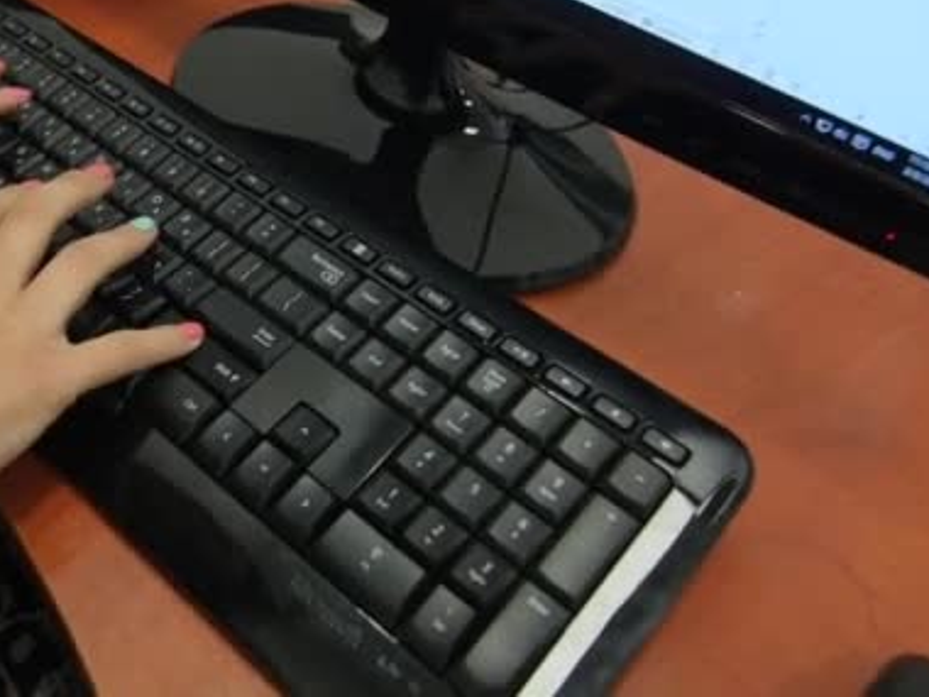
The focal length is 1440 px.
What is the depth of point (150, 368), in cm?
50.2
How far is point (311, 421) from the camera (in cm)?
48.2
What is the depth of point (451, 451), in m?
0.47
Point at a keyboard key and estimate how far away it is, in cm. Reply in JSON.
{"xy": [367, 566], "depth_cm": 44.7}
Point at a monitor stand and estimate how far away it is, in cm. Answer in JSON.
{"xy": [419, 138], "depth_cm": 63.3}
